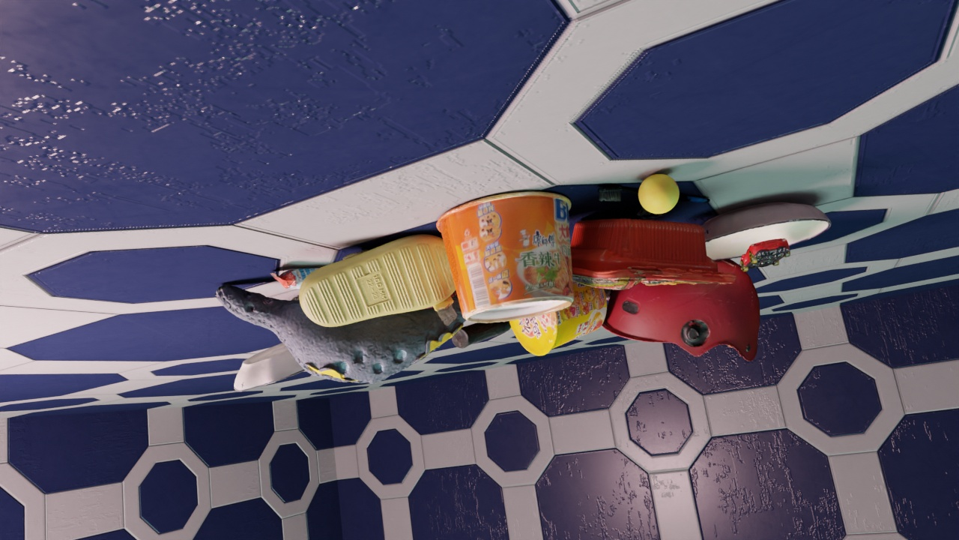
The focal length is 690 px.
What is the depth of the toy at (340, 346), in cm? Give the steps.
Opposite edges: (217, 298), (464, 319)
Actual size ≈ 32.4 cm
Size in the image = √((464 - 217)² + (319 - 298)²) = 248 px
Distance from the camera = focal length × actual size / size in the image = 690 × 32.4 / 248 = 90.1 cm
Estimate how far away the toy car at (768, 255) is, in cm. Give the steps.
Opposite edges: (740, 260), (790, 248)
Actual size ≈ 6.8 cm
Size in the image = √((790 - 740)² + (260 - 248)²) = 51 px
Distance from the camera = focal length × actual size / size in the image = 690 × 6.8 / 51 = 92.0 cm
